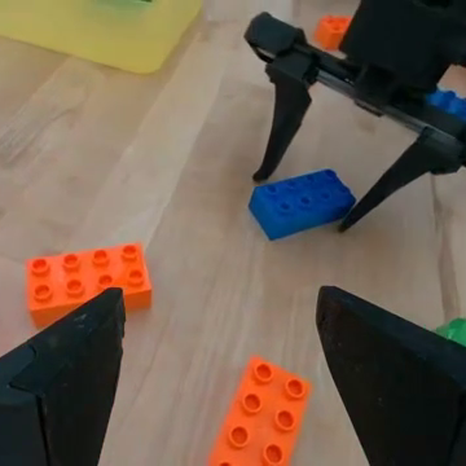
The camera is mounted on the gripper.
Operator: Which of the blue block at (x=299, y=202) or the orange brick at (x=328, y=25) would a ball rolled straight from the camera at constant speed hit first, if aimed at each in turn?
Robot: the blue block
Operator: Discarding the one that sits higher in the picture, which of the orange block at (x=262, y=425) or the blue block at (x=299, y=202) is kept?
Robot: the orange block
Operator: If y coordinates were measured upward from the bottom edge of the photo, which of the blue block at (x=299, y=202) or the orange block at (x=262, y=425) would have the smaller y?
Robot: the orange block
